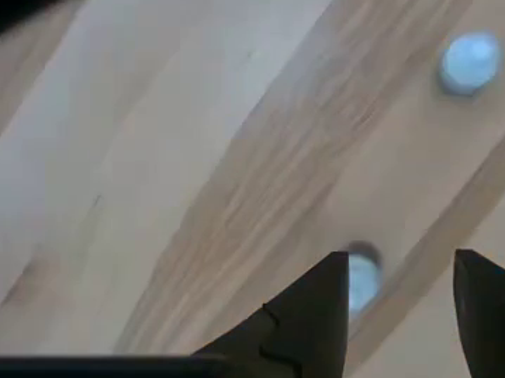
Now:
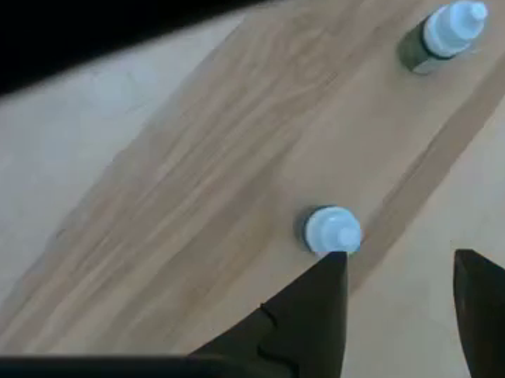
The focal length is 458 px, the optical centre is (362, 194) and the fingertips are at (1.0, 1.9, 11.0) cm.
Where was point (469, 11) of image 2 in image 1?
[469, 52]
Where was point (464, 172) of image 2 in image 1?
out of view
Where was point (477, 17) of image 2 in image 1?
[481, 57]
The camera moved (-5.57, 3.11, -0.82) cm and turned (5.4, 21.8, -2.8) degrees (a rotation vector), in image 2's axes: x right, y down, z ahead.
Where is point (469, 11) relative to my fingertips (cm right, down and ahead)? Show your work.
Match in image 1: (469, 52)
Lens distortion: small
With the camera's turn undone = (469, 52) rotated by (-5.4, -21.8, 2.8) degrees = (297, 101)
Disparity in x = 297 − 469 = -172 px
Pixels from centre = 297 − 362 = -65 px
Depth = (focal length × move right − pixels from centre × move ahead) ÷ disparity = (458 × (-5.57) − (-65) × (-0.82)) ÷ (-172) = (-2551.06 − 53.3) ÷ (-172) = -2604.36 ÷ (-172) = 15.1 cm
Right of the camera = (x − centre x) × depth ÷ focal length = (469 − 362) × 15.1 ÷ 458 = 3.5 cm
Down from the camera = (y − centre y) × depth ÷ focal length = (11 − 194) × 15.1 ÷ 458 = -6.0 cm
From the fingertips = (right, down, depth) − fingertips = (3.5, -6.0, 15.1) − (1.0, 1.9, 11.0) = (2.5, -7.9, 4.1) cm
Would closing now pinch that exact spot? no
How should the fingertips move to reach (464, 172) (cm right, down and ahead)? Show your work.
Match in image 1: out of view, so can't triangulate
Estimated depth ≈ 20.4 cm
Right of the camera = (x − centre x) × depth ÷ focal length = (464 − 362) × 20.4 ÷ 458 = 4.5 cm
Down from the camera = (y − centre y) × depth ÷ focal length = (172 − 194) × 20.4 ÷ 458 = -1.0 cm
From the fingertips = (right, down, depth) − fingertips = (4.5, -1.0, 20.4) − (1.0, 1.9, 11.0) = (3.5, -2.9, 9.4) cm
Would closing now pinch that exact spot? no
